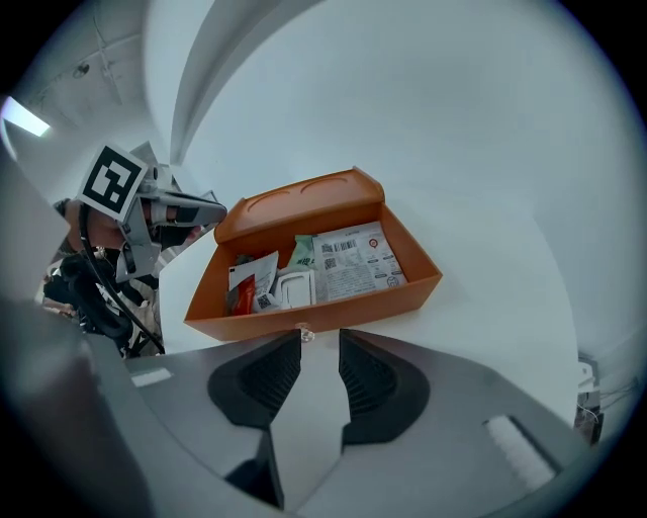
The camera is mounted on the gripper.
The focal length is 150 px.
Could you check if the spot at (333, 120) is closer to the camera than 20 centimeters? No
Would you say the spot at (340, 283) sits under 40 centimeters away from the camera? Yes
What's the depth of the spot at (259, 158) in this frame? 64.7 centimeters
